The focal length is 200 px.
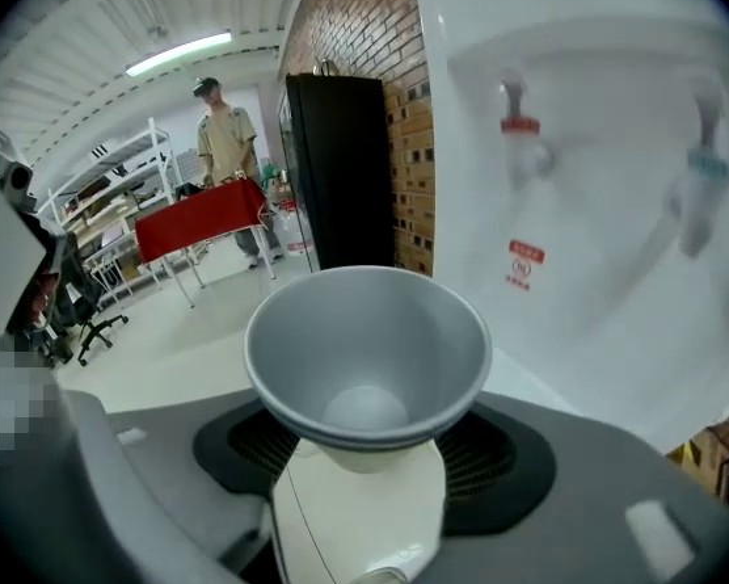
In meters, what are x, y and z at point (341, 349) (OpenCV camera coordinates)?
(-0.012, 0.030, 0.101)

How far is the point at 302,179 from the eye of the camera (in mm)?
687

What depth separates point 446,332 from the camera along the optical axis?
0.263 ft

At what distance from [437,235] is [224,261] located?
2.564m

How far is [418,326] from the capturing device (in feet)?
0.298

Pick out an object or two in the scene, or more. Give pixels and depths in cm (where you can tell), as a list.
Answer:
- red tap (521, 137)
- blue tap (694, 184)
- grey cup (367, 353): 10.4 cm

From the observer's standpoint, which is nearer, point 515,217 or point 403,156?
point 515,217

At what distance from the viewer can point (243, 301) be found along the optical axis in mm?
1313

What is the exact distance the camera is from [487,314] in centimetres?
20.5

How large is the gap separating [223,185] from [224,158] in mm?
602

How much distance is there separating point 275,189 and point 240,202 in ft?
7.645

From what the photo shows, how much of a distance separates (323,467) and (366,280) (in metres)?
0.671

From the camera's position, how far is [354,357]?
0.341 ft

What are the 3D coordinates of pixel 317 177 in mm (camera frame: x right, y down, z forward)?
(-184, -446, 701)

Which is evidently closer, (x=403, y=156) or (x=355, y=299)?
(x=355, y=299)

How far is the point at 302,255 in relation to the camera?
1.408m

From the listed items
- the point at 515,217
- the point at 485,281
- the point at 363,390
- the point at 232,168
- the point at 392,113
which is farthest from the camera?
the point at 232,168

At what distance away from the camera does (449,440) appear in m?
0.065
